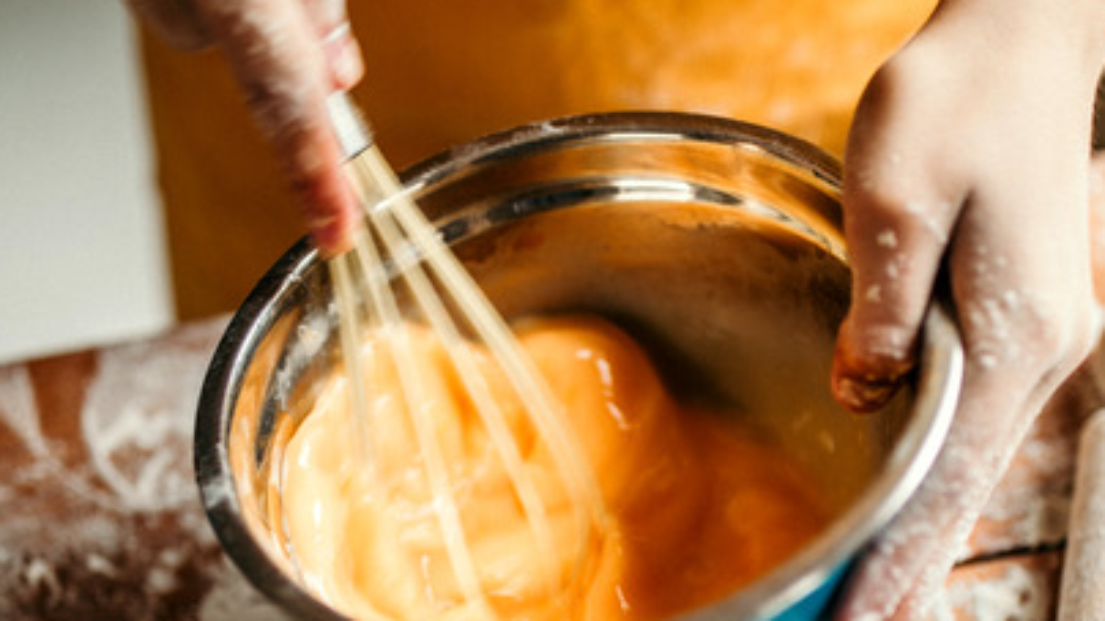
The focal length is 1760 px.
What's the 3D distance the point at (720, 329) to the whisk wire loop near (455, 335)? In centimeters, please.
It's about 9.4 centimeters.
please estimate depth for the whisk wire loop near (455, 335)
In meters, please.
It's roughly 0.549 meters from the lens.
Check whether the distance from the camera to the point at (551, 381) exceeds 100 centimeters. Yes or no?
no
